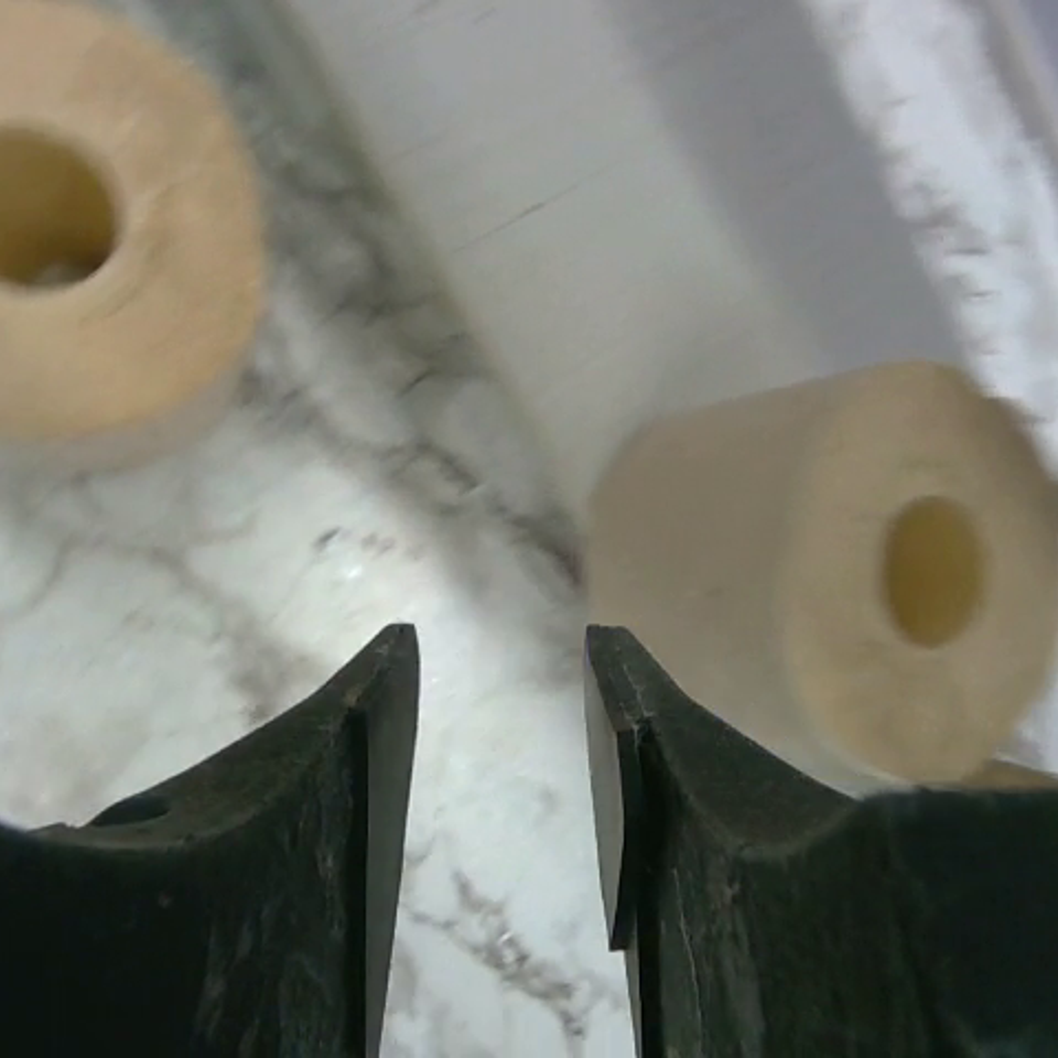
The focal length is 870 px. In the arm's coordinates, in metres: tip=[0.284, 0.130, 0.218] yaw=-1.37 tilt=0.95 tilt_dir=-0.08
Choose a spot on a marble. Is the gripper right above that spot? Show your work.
Marble: pixel (49, 638)
Spot straight below the gripper: (321, 586)
Offset right in the picture ~ -0.095 m
Offset up in the picture ~ -0.016 m
Picture right, in the arm's axes = (cos(yaw), sin(yaw)) = (cos(-1.37), sin(-1.37)) = (0.199, -0.980)
Picture up, in the arm's axes = (-sin(yaw), cos(yaw)) = (0.980, 0.199)
Move = offset right * picture right + offset up * picture up = -0.095 * (0.199, -0.980) + (-0.016) * (0.980, 0.199) = (-0.035, 0.090) m
Target = tip + move = (0.284, 0.130) + (-0.035, 0.090) = (0.249, 0.220) m
Distance to move = sqrt((-0.035)**2 + 0.090**2) = 0.097 m
Lined up (within 0.02 m)? 0.097 >= 0.02, so no
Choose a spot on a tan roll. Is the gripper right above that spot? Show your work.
Tan roll: pixel (834, 549)
Spot straight below the gripper: (321, 586)
Offset right in the picture ~ 0.103 m
Offset up in the picture ~ 0.015 m
Picture right, in the arm's axes = (cos(yaw), sin(yaw)) = (cos(-1.37), sin(-1.37)) = (0.199, -0.980)
Picture up, in the arm's axes = (-sin(yaw), cos(yaw)) = (0.980, 0.199)
Move = offset right * picture right + offset up * picture up = 0.103 * (0.199, -0.980) + 0.015 * (0.980, 0.199) = (0.035, -0.098) m
Target = tip + move = (0.284, 0.130) + (0.035, -0.098) = (0.319, 0.032) m
Distance to move = sqrt(0.035**2 + (-0.098)**2) = 0.104 m
Lined up (within 0.02 m)? 0.104 >= 0.02, so no
